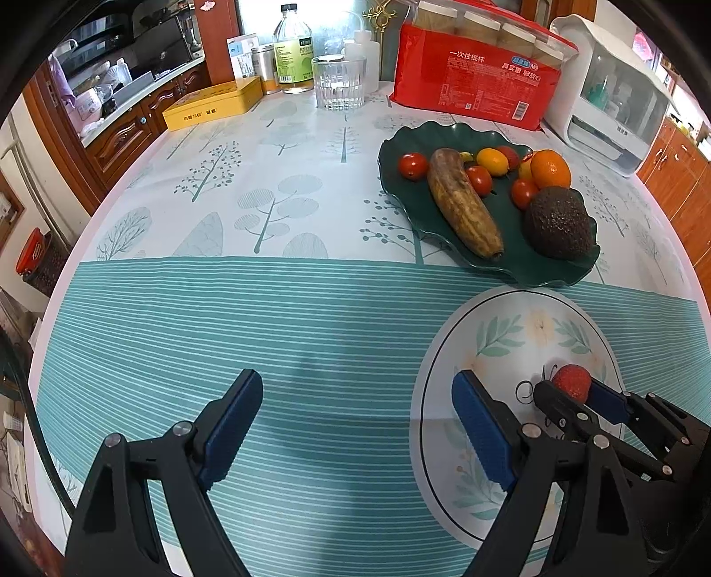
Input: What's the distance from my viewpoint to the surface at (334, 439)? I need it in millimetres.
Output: 143
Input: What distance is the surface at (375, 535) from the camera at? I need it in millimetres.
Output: 113
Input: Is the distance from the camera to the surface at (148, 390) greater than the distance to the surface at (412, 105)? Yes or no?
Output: no
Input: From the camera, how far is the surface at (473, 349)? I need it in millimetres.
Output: 169
